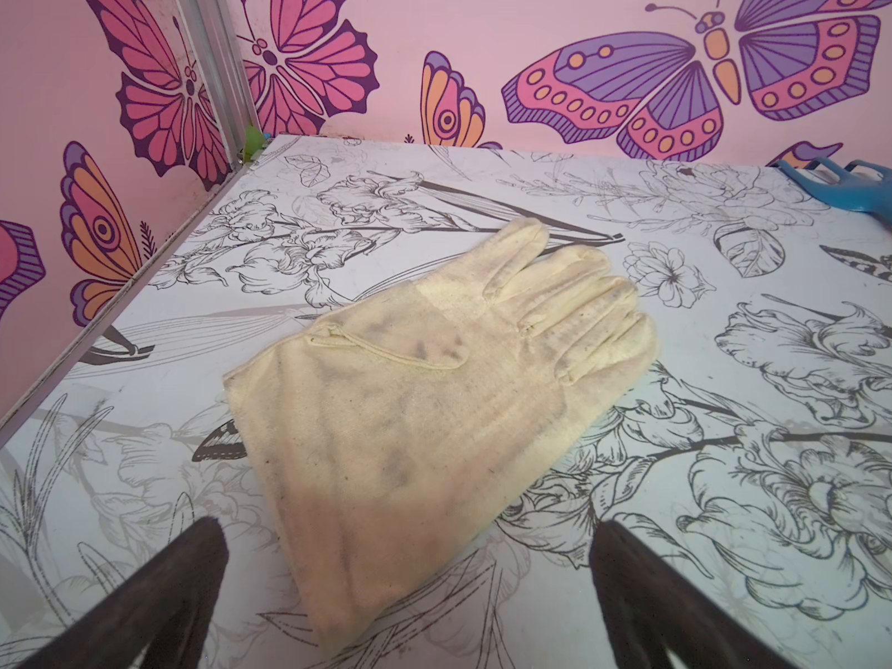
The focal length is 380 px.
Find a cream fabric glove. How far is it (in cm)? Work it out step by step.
Position in the image: (402, 416)
Opposite edges: (274, 516), (635, 303)
Size in the image = √((635 − 274)² + (516 − 303)²) = 419 px
Real size ≈ 21.9 cm
Distance from the camera = focal length × real size ÷ size in the image = 380 × 21.9 ÷ 419 = 19.9 cm
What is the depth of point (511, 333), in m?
0.218
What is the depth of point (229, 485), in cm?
17.2
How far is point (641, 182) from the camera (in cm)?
33.9
